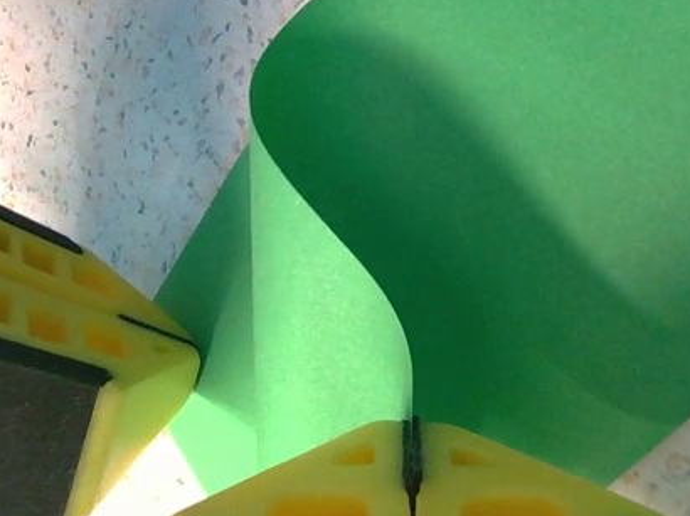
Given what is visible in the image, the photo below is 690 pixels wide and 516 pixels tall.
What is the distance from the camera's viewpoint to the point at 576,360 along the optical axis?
104mm

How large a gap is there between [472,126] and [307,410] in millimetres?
63

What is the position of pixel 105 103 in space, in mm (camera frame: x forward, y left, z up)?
(181, 64, 42)

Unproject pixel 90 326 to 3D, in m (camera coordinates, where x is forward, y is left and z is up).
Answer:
(0.136, 0.050, -0.013)

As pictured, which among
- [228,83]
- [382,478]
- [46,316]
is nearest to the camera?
[382,478]

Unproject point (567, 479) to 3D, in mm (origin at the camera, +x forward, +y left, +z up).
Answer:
(71, -24, -24)

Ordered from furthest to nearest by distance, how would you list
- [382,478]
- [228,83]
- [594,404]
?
[228,83] → [594,404] → [382,478]

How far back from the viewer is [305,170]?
13.5 cm

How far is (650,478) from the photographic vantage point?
9.9cm

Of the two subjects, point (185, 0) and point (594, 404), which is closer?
point (594, 404)

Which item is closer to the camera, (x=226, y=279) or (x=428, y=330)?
(x=428, y=330)

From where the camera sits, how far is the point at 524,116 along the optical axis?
4.19 inches

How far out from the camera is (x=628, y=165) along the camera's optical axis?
97 millimetres

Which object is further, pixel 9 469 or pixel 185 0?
pixel 185 0

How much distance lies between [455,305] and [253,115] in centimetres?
6.0

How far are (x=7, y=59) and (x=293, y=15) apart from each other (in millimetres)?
123

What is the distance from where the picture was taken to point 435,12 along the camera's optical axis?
11.5 cm

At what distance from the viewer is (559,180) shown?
0.104 meters

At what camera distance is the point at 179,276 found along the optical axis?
0.165m

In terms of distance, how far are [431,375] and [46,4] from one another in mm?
161

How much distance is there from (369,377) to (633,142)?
2.39 inches

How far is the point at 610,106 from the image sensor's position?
0.098 metres
